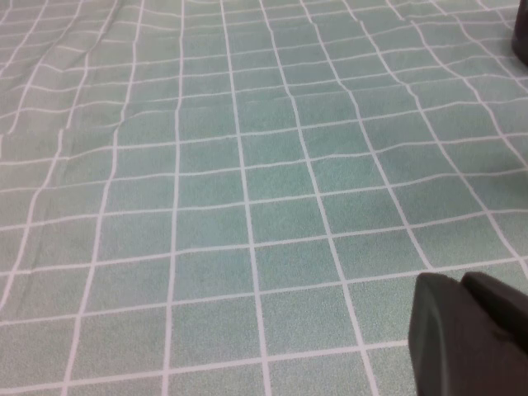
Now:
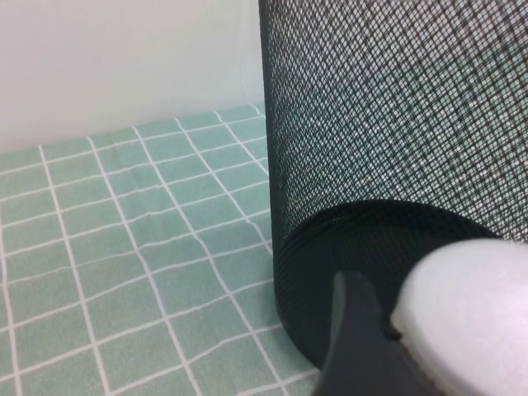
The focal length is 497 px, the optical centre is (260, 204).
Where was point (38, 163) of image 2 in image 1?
out of view
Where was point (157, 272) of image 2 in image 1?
[421, 25]
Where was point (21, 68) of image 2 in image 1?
out of view
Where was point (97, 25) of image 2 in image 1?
out of view
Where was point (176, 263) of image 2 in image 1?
[435, 22]
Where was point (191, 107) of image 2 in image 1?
out of view
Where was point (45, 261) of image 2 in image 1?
[338, 15]
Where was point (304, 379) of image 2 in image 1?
out of view
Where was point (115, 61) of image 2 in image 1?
out of view
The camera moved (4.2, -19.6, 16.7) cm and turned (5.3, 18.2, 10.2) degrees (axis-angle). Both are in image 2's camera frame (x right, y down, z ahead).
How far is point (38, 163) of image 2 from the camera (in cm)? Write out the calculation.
Match in image 1: out of view, so can't triangulate
Estimated depth ≈ 51.0 cm
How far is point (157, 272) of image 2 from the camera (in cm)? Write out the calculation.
Match in image 1: (421, 25)
Lens distortion: small
Corrected for the turn = (421, 25) rotated by (-5.3, -18.2, -10.2) degrees = (229, 71)
Disparity in y = 71 − 272 = -201 px
Pixels from centre = 71 − 204 = -133 px
Depth = (focal length × move down − pixels from centre × move ahead) ÷ disparity = (497 × (-19.6) − (-133) × 16.7) ÷ (-201) = (-9741.2 − (-2221.1)) ÷ (-201) = -7520.1 ÷ (-201) = 37.4 cm
